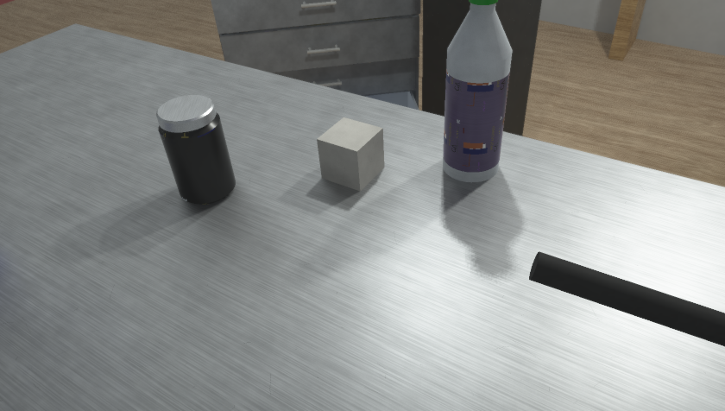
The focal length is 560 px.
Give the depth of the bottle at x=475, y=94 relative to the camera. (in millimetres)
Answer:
Its depth is about 604 mm.
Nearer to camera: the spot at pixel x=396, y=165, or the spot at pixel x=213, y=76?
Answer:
The spot at pixel x=396, y=165 is in front.
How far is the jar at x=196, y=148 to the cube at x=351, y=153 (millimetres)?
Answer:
I get 175 mm.
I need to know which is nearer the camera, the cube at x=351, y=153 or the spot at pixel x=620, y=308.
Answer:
The closer one is the spot at pixel x=620, y=308.
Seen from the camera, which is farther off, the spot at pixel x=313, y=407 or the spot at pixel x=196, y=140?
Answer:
The spot at pixel x=196, y=140 sits farther back.
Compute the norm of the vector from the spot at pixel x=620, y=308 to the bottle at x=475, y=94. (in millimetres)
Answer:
Roughly 294 mm in a straight line.
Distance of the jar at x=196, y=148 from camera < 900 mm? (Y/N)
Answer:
Y
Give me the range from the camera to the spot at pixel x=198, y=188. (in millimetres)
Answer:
Maybe 652 mm.
